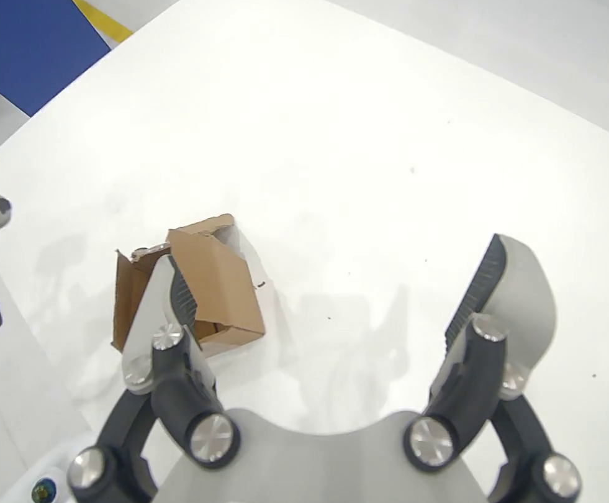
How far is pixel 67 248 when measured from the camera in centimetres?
35.7

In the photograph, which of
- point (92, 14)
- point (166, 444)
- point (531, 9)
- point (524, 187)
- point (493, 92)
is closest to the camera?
point (166, 444)

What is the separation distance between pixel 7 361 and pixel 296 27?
132.9 centimetres

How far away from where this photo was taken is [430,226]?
300mm

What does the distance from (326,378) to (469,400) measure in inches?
8.79

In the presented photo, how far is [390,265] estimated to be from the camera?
29.3cm

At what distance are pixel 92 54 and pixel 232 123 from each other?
1249 mm

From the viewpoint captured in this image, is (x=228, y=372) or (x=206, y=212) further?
(x=206, y=212)

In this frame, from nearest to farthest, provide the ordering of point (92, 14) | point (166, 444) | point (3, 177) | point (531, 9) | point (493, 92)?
1. point (166, 444)
2. point (493, 92)
3. point (3, 177)
4. point (531, 9)
5. point (92, 14)

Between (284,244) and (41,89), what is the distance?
1417 millimetres

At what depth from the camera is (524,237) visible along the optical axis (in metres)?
0.282

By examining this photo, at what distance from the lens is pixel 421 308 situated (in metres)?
0.276

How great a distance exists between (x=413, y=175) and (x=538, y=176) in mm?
131

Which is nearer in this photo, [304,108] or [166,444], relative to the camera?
[166,444]

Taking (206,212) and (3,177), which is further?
(3,177)

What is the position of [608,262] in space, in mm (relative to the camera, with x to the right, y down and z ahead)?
(293, 12, 262)

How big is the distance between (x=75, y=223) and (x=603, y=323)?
57.4cm

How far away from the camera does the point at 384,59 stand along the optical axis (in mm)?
383

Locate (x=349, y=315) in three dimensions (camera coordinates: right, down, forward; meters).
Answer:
(0.046, 0.060, 0.284)

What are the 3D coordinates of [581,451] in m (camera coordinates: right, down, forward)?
(0.225, 0.163, 0.221)

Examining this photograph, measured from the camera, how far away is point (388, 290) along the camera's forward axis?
0.286 metres

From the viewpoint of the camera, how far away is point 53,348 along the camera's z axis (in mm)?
318

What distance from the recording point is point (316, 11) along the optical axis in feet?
1.424
